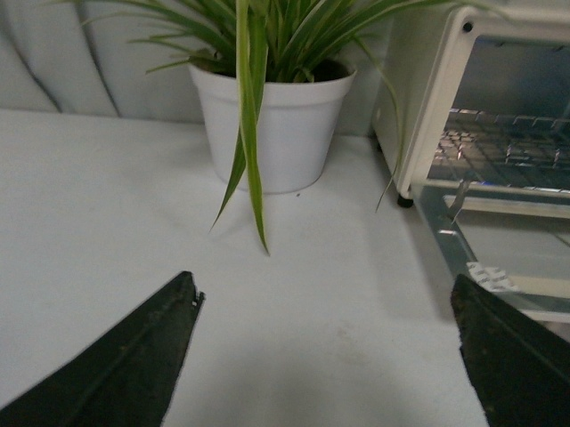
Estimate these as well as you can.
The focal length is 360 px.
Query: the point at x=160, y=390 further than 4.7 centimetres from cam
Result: Yes.
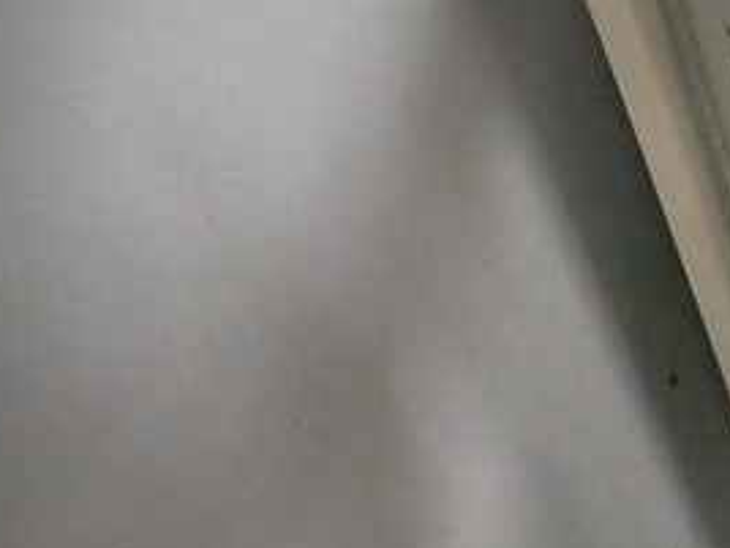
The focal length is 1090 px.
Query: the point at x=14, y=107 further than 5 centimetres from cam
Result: Yes.
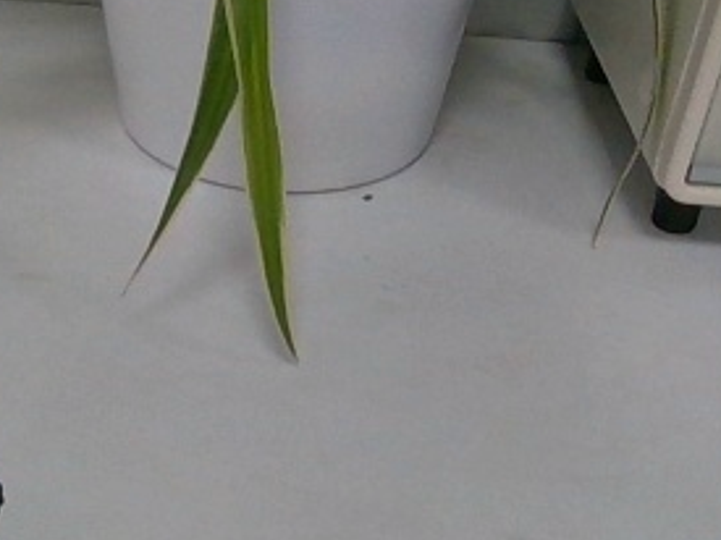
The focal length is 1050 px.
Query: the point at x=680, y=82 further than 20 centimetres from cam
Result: Yes.
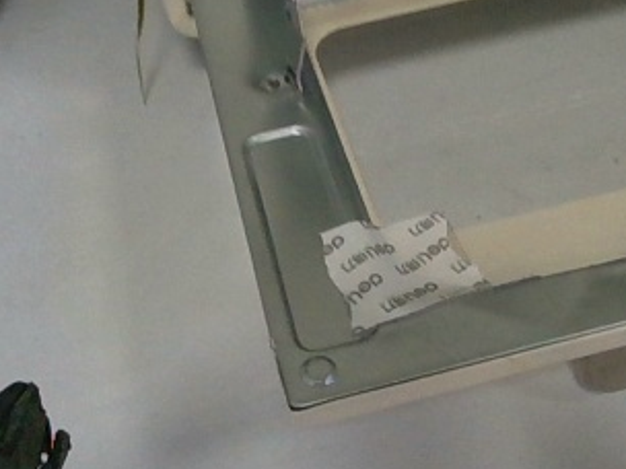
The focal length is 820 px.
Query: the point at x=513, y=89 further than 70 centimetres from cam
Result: No.
